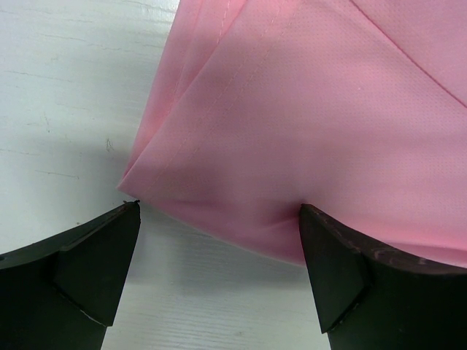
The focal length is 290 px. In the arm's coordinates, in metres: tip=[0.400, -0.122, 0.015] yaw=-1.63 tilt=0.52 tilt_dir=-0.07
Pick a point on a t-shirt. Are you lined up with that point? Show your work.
T-shirt: at (306, 124)
Going straight down, the gripper lands at: (217, 208)
Error right in the image ≈ 0.042 m
Error up in the image ≈ 0.045 m
Image right, in the arm's axes = (cos(yaw), sin(yaw)) = (cos(-1.63), sin(-1.63)) = (-0.059, -0.998)
Image up, in the arm's axes = (-sin(yaw), cos(yaw)) = (0.998, -0.059)
Move = error right × image right + error up × image up = 0.042 × (-0.059, -0.998) + 0.045 × (0.998, -0.059) = (0.042, -0.045) m
New position = tip + move = (0.400, -0.122) + (0.042, -0.045) = (0.442, -0.167) m
Length of the move = √(0.042² + (-0.045)²) = 0.062 m
Lined up (within 0.02 m)? 0.062 ≥ 0.02, so no
